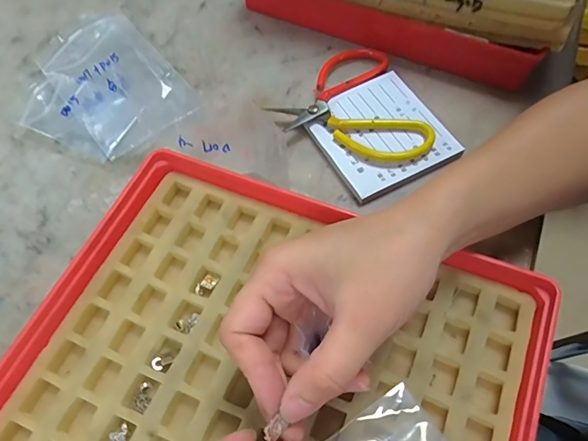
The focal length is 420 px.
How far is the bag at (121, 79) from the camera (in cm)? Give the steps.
Edges: (19, 124), (130, 20)
True size ≈ 12.7 cm
Size in the image = √((130 - 19)² + (124 - 20)²) = 152 px
Depth = focal length · true size / size in the image = 420 · 12.7 / 152 = 35.1 cm
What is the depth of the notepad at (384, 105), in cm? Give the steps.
Edges: (342, 92), (408, 182)
True size ≈ 8.7 cm
Size in the image = √((408 - 342)² + (182 - 92)²) = 112 px
Depth = focal length · true size / size in the image = 420 · 8.7 / 112 = 32.6 cm
